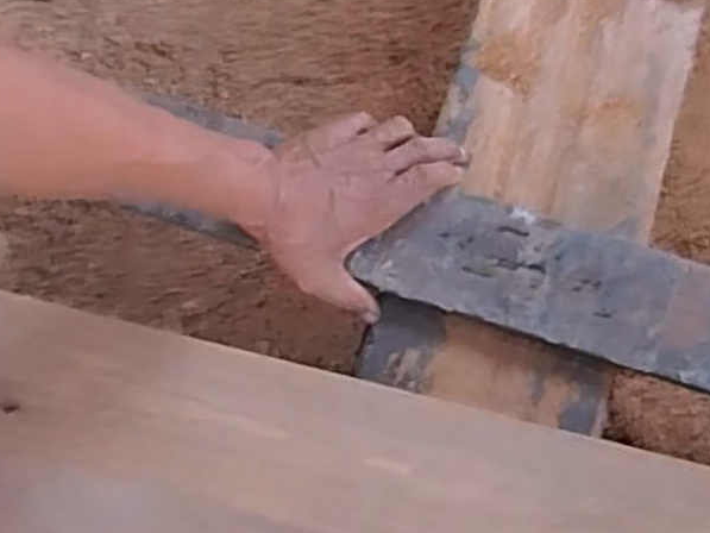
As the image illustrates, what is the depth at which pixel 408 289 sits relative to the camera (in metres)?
0.640

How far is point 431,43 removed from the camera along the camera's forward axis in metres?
1.313

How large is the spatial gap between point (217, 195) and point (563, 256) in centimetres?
25.1

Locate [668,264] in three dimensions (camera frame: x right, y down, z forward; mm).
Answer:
(227, -2, 628)

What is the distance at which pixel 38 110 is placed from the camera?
0.472m

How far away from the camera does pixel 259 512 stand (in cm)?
60.4

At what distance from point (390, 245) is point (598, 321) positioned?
6.23 inches

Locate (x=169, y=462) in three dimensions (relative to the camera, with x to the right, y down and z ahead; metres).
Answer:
(-0.118, 0.123, 0.611)

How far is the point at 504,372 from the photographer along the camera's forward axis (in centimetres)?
65.0

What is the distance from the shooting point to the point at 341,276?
2.069ft

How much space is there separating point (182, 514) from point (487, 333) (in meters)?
0.240

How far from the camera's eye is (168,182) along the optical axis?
541 millimetres

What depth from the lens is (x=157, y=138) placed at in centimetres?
53.2

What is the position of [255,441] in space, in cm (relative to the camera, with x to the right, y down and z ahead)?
(-6.3, 11.2, 61.3)

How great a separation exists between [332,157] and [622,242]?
220mm

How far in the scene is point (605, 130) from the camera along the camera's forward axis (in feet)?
2.233

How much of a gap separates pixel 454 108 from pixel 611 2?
0.166 metres

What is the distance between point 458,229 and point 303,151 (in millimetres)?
125
